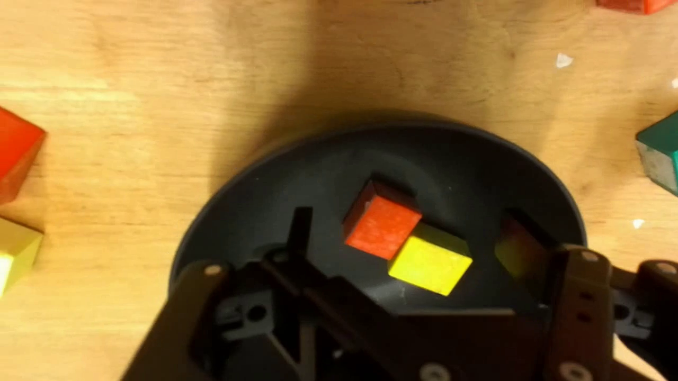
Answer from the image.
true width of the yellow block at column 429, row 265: 3.7 cm
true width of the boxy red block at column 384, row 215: 3.2 cm
